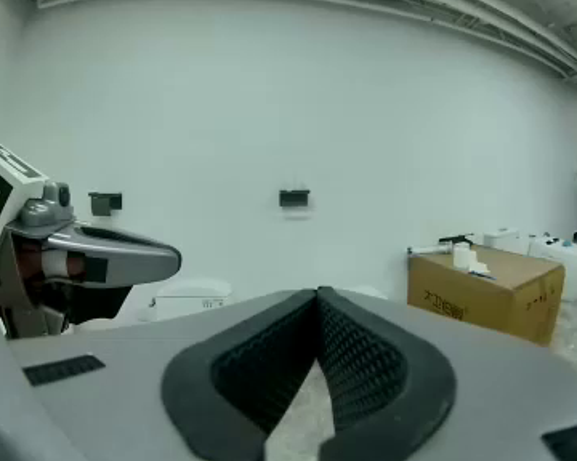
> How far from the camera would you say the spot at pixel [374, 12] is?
Estimated at 50.0 inches.
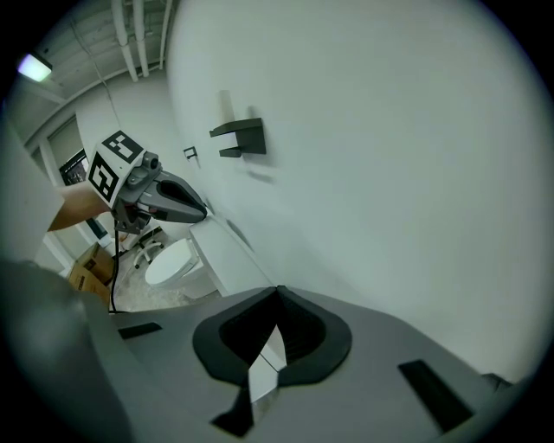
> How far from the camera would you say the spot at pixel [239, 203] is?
Estimated at 28.3 inches.
